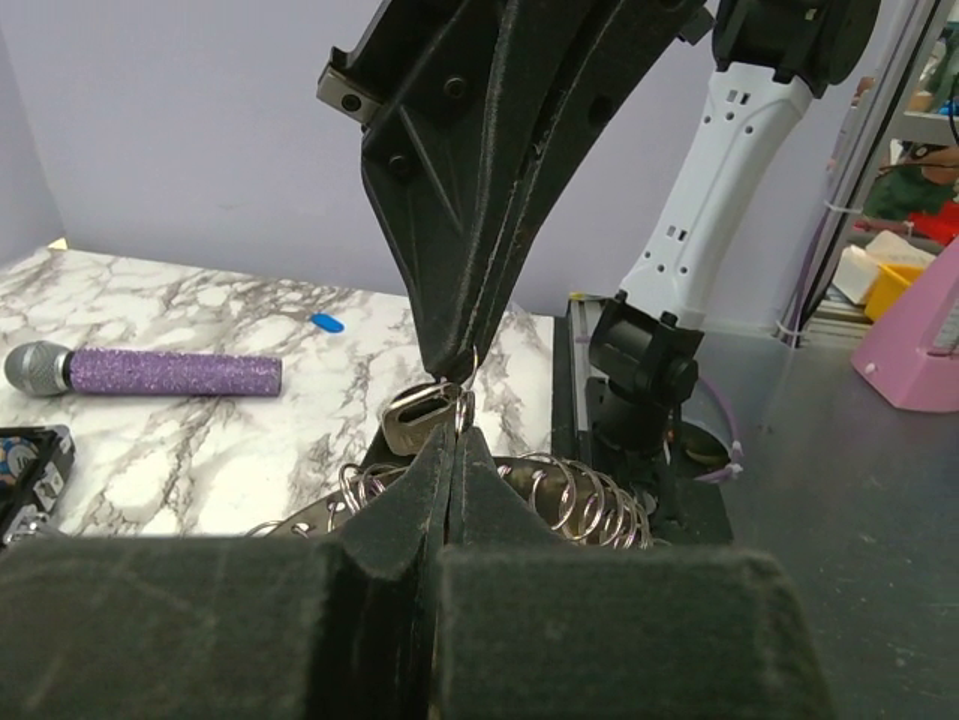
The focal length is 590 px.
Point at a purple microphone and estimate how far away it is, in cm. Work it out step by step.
Pixel: (41, 368)
Edge pixels: (142, 395), (143, 352)
Apparent span = √((143 - 142)² + (395 - 352)²) = 43 px
Physical span ≈ 4.1 cm
Depth = focal length × physical span / apparent span = 590 × 4.1 / 43 = 56.3 cm
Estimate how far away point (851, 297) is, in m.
0.922
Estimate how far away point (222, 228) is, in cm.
82.3
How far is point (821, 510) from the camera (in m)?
0.522
